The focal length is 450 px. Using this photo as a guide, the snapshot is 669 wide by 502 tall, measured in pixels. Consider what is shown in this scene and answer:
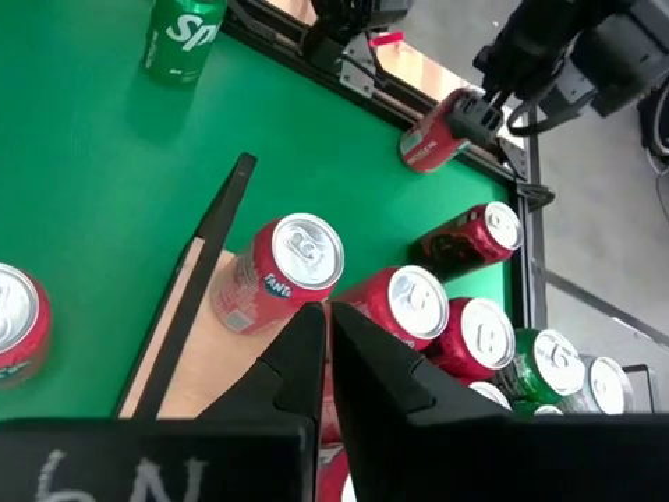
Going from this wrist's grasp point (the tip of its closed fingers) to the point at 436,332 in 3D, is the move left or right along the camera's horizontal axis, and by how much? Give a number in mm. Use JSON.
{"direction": "right", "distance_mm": 72}

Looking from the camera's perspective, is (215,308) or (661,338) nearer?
(215,308)

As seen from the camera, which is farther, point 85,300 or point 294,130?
point 294,130

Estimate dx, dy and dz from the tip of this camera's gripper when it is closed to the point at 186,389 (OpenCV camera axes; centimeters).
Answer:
(-11.6, 9.1, 23.5)

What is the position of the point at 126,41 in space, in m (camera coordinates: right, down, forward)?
(-0.229, -0.231, 0.475)

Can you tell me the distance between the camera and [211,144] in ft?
1.589

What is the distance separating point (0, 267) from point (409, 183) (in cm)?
49.0

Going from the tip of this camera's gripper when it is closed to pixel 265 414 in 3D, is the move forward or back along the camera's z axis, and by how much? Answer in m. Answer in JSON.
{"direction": "back", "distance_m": 0.052}

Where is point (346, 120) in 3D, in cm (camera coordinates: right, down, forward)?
(1.5, -17.3, 60.6)

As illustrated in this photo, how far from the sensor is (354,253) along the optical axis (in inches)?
21.00

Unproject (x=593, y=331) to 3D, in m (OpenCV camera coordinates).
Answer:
(1.139, 0.354, 2.118)

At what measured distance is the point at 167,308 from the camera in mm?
361

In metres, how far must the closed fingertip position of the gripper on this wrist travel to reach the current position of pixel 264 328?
0.257

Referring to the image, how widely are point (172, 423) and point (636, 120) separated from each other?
3.883 m

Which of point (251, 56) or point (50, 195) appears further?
point (251, 56)

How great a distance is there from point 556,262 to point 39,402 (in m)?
2.228

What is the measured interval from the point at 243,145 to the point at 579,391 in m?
0.400

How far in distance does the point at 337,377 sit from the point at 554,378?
336 mm

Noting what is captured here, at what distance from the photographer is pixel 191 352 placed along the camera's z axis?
1.173ft

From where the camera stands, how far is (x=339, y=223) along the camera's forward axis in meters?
0.538

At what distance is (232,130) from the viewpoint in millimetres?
506

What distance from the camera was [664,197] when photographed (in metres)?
2.973

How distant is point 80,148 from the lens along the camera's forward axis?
40.8 cm

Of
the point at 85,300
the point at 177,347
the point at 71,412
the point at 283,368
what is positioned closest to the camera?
the point at 283,368

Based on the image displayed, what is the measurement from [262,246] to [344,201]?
0.897 feet

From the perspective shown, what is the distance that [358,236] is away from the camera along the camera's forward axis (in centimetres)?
54.6

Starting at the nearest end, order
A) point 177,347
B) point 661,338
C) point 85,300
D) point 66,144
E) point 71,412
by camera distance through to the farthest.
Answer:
point 177,347 → point 71,412 → point 85,300 → point 66,144 → point 661,338
